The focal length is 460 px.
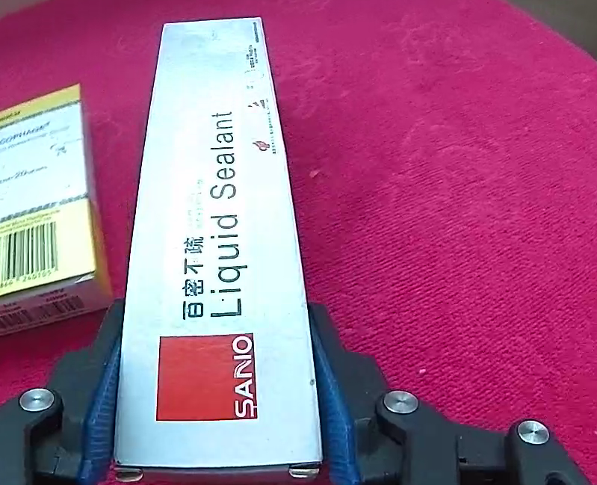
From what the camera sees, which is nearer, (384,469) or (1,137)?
(384,469)

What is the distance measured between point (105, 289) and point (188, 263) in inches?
1.89

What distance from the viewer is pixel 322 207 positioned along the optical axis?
0.561 ft

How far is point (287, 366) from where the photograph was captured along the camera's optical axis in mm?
91

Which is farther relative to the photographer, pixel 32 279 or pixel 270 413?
pixel 32 279

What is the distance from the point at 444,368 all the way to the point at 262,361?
68 mm

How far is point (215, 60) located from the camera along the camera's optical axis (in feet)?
0.506

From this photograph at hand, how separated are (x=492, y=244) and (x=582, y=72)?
0.163 meters

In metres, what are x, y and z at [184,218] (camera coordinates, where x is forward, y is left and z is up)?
(0.112, 0.028, 0.006)

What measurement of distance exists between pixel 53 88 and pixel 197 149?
0.535 ft

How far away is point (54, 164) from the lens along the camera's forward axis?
156mm

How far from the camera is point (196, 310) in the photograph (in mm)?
97

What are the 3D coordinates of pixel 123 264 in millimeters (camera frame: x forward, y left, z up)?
(155, 62, -8)

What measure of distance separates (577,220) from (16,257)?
0.687ft

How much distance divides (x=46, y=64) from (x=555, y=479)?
317 millimetres

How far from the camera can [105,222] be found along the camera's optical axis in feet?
0.549

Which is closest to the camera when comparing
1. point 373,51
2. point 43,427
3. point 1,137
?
point 43,427

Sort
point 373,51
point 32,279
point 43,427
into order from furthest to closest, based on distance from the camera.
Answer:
point 373,51
point 32,279
point 43,427

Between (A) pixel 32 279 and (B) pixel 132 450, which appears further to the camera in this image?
(A) pixel 32 279

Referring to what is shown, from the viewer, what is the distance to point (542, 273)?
15.1cm

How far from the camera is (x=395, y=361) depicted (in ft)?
0.438

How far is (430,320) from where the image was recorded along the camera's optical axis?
0.142 metres

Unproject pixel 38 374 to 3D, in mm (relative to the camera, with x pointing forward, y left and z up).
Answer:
(128, 82, -45)
